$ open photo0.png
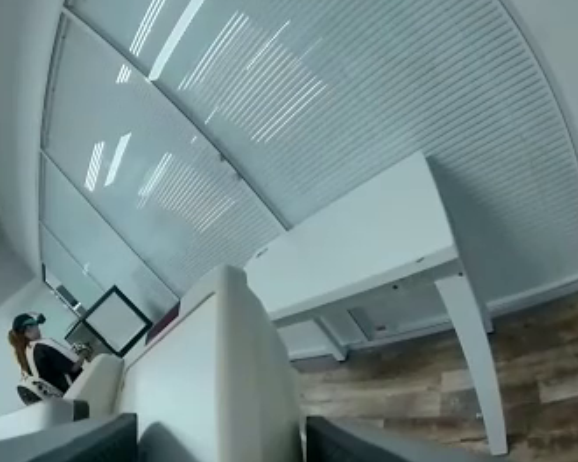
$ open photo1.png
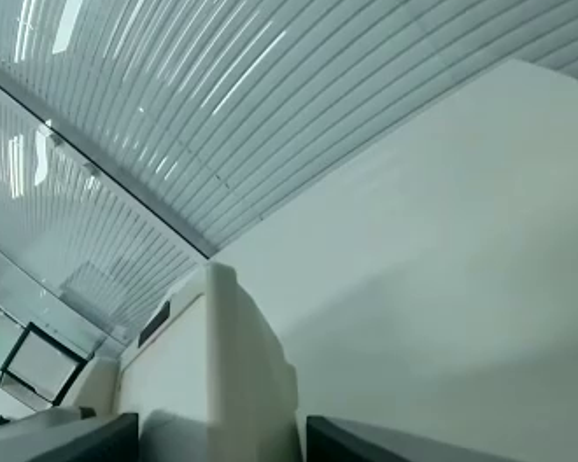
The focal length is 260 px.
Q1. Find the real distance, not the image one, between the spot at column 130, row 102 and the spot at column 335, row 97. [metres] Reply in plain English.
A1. Between the spot at column 130, row 102 and the spot at column 335, row 97, the distance is 0.344 m.

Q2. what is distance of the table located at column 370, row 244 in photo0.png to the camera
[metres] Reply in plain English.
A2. The depth of the table located at column 370, row 244 in photo0.png is 0.571 m.

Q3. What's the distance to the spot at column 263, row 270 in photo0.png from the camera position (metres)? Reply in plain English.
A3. In camera coordinates, the spot at column 263, row 270 in photo0.png has a depth of 0.933 m.

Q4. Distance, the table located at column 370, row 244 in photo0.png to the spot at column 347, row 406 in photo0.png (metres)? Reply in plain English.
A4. The actual distance between the table located at column 370, row 244 in photo0.png and the spot at column 347, row 406 in photo0.png is close to 0.924 m.

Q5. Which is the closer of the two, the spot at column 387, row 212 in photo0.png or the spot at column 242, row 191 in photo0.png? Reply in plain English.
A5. Measured from the camera, the closer of the spot at column 387, row 212 in photo0.png and the spot at column 242, row 191 in photo0.png is the spot at column 387, row 212 in photo0.png.

